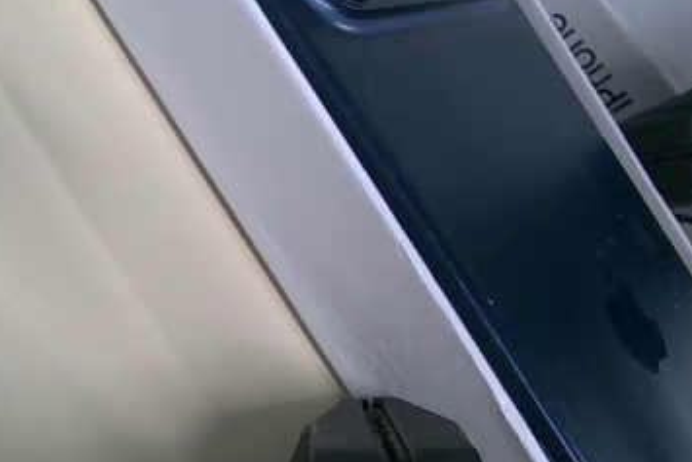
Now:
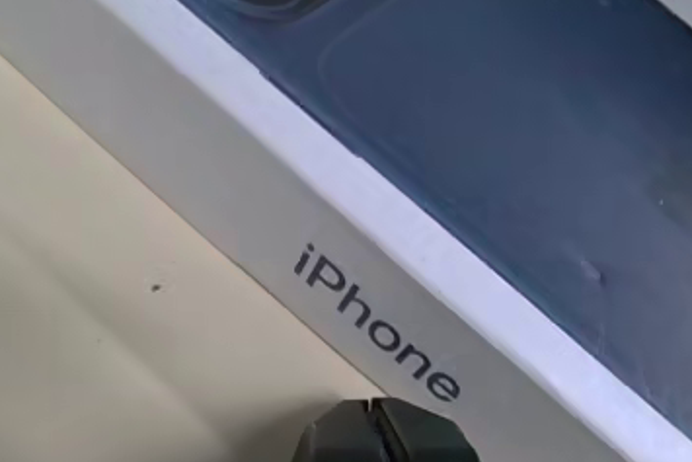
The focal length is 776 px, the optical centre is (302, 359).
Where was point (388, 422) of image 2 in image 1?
on the gripper
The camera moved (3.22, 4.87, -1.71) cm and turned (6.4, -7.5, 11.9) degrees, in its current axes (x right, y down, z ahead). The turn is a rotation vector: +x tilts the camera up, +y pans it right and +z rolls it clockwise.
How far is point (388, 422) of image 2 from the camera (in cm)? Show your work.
Match in image 1: it moves with the camera, so can't triangulate
Depth by eye: about 8.2 cm
